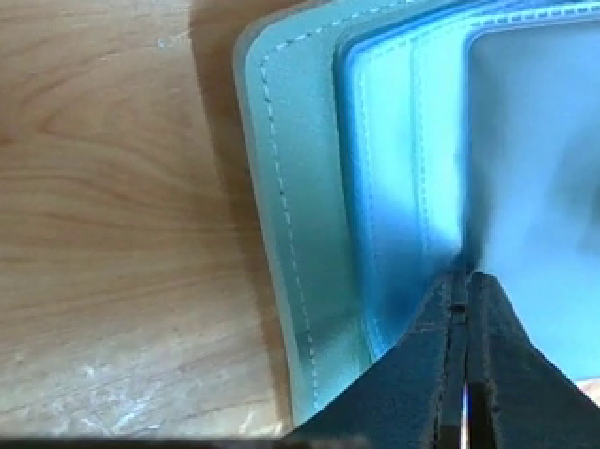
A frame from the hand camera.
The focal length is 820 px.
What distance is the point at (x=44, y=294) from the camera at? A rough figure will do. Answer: 11 centimetres
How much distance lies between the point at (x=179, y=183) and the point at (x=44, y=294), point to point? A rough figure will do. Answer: 2 centimetres
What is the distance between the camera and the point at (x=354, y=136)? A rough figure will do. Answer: 12 centimetres
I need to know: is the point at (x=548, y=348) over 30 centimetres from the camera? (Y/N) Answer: N
